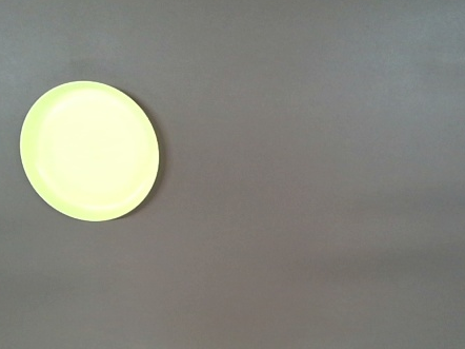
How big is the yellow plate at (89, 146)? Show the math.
Physical size: about 18.5 cm
Edges: (89, 81), (89, 219)
Apparent size = 219 - 81 = 138 px
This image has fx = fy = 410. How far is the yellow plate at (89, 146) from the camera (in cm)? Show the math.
Depth = focal length * physical size / apparent size = 410 * 18.5 / 138 = 55.0 cm
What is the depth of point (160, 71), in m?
0.532
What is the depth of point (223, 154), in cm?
56.2
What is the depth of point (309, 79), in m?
0.536
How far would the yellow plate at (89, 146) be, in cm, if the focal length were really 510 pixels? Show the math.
Depth = focal length * physical size / apparent size = 510 * 18.5 / 138 = 68.4 cm
